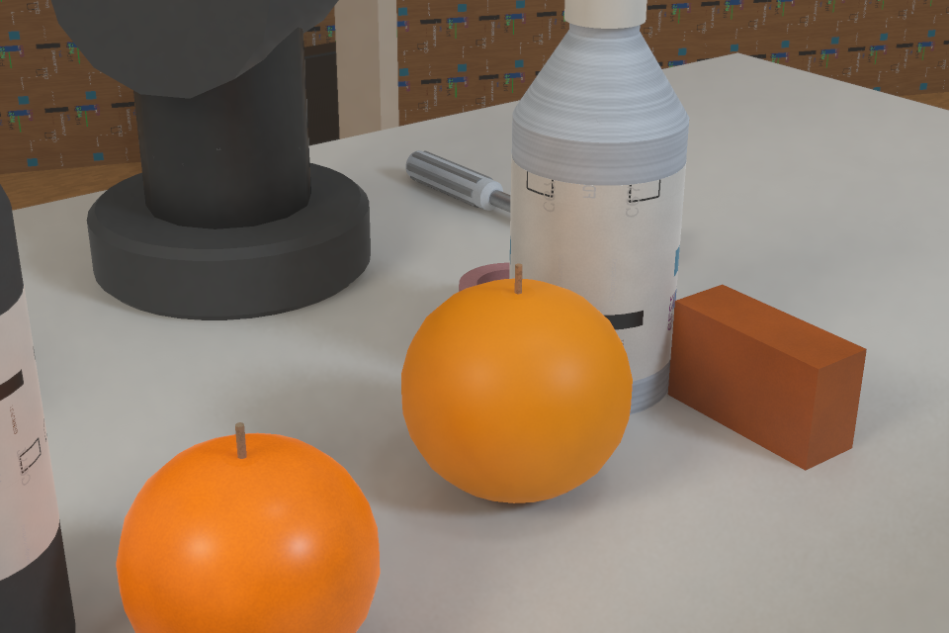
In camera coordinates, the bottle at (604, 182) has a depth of 48.8 cm.
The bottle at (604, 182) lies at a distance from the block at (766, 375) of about 9.5 cm.
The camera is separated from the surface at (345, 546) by 36.6 cm.
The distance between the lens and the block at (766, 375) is 50.0 cm.
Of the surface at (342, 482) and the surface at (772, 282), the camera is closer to the surface at (342, 482).
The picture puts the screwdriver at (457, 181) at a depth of 74.1 cm.
